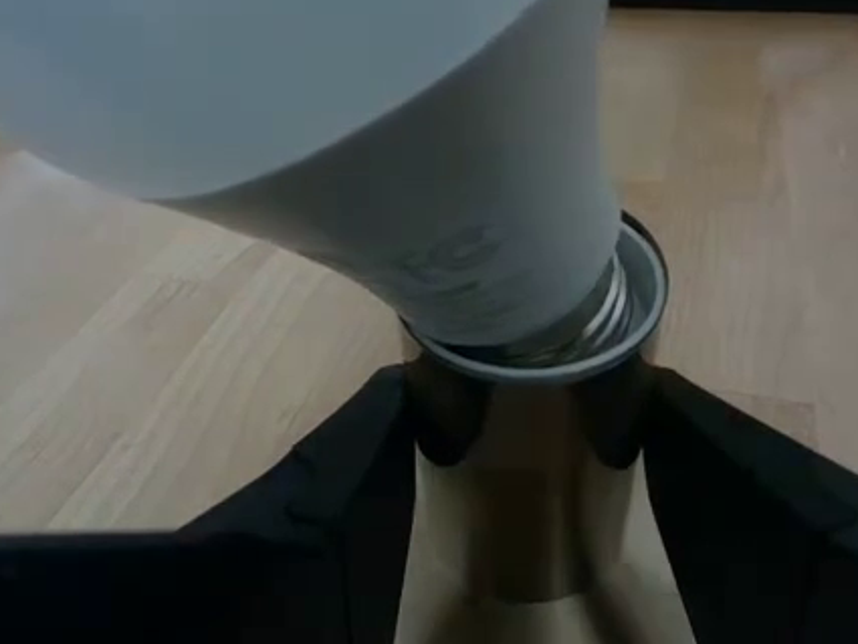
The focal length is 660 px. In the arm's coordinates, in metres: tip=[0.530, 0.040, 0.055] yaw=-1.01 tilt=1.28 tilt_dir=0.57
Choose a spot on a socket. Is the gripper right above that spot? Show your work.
Socket: at (531, 420)
Going straight down, the gripper lands at: (530, 579)
Offset right in the picture: about -0.001 m
Offset up in the picture: about -0.019 m (measured parallel to the ground, though from here the point appears above the landing spot)
Picture right, in the arm's axes = (cos(yaw), sin(yaw)) = (cos(-1.01), sin(-1.01)) = (0.532, -0.847)
Picture up, in the arm's axes = (-sin(yaw), cos(yaw)) = (0.847, 0.532)
Move = offset right * picture right + offset up * picture up = -0.001 * (0.532, -0.847) + (-0.019) * (0.847, 0.532) = (-0.017, -0.009) m
New position = tip + move = (0.530, 0.040) + (-0.017, -0.009) = (0.513, 0.031) m
Distance to move = sqrt((-0.017)^2 + (-0.009)^2) = 0.019 m
Lined up (within 0.02 m)? 0.019 < 0.02, so yes
